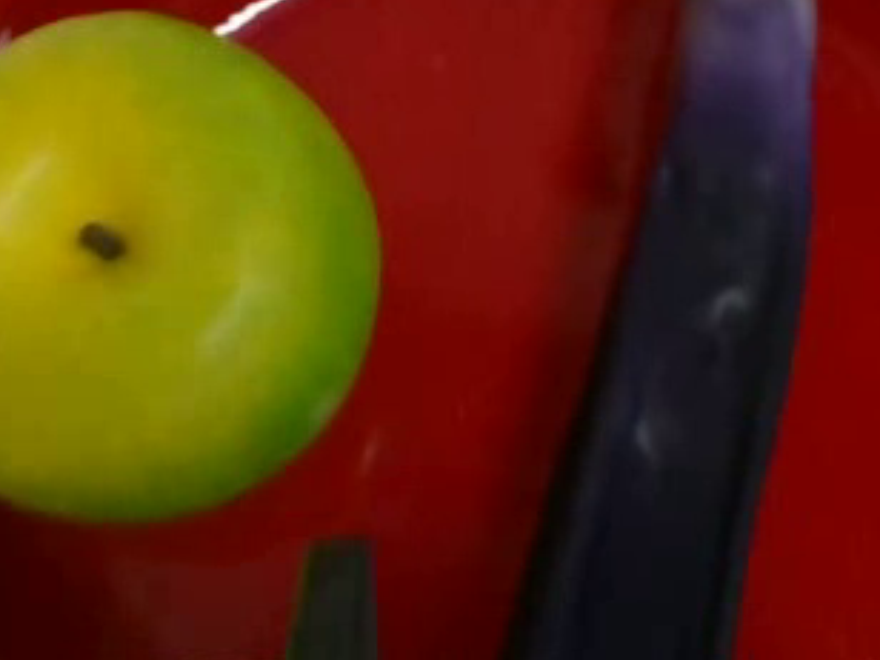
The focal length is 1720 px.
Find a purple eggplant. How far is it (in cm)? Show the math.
Pixel: (624, 638)
Edge pixels: (608, 318), (791, 365)
Size in pixels = √((791 - 608)² + (365 - 318)²) = 189 px
Physical size ≈ 3.2 cm
Depth = focal length · physical size / size in pixels = 1720 · 3.2 / 189 = 29.1 cm
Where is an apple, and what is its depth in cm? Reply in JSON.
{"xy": [121, 238], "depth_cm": 26.2}
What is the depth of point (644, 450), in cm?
28.2
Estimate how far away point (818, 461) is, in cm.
32.0
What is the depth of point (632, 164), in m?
0.34
